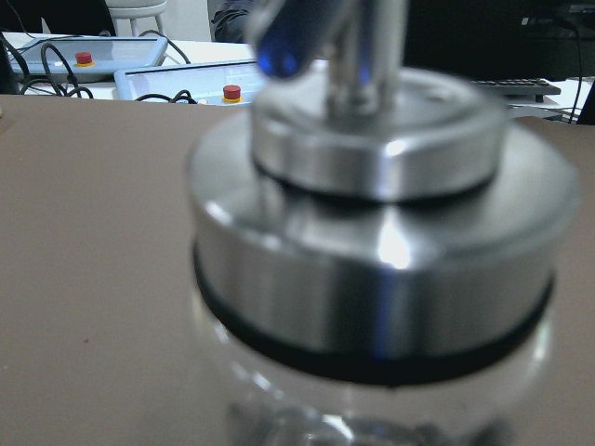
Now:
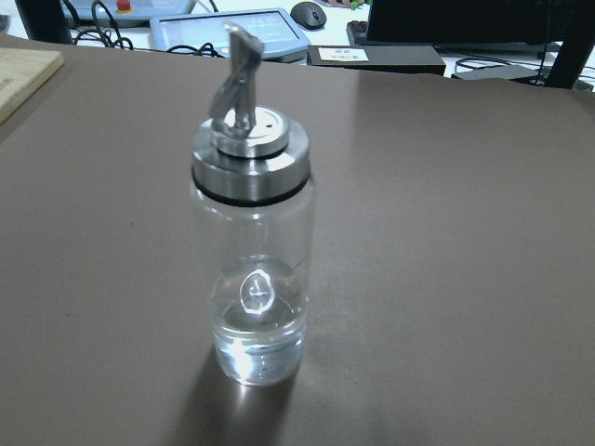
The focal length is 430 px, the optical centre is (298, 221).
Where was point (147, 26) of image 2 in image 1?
[111, 80]
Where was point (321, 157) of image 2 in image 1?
hidden
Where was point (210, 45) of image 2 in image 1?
[187, 93]
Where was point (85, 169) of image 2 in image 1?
[16, 254]
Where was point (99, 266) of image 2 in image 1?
[26, 428]
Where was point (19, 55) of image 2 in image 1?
out of view
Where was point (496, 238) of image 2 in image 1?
out of view
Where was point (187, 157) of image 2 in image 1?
[169, 228]
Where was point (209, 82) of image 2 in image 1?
[191, 131]
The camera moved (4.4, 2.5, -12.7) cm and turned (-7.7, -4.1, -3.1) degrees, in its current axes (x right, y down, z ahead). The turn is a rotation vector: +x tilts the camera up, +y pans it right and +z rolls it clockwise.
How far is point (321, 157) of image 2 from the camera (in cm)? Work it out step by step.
Match in image 1: hidden, so can't triangulate
Estimated depth ≈ 45.8 cm
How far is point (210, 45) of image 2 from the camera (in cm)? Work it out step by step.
Match in image 1: (187, 93)
Lens distortion: small
Corrected for the turn = (187, 93) rotated by (7.7, 4.1, 3.1) degrees = (223, 24)
Shift in y = 24 - 45 = -21 px
Pixels from centre = 24 - 221 = -197 px
Depth = (focal length * move down - pixels from centre * move ahead) / shift = (430 * 2.5 - (-197) * (-12.7)) / (-21) = (1075 - 2501.9) / (-21) = -1426.9 / (-21) = 67.9 cm
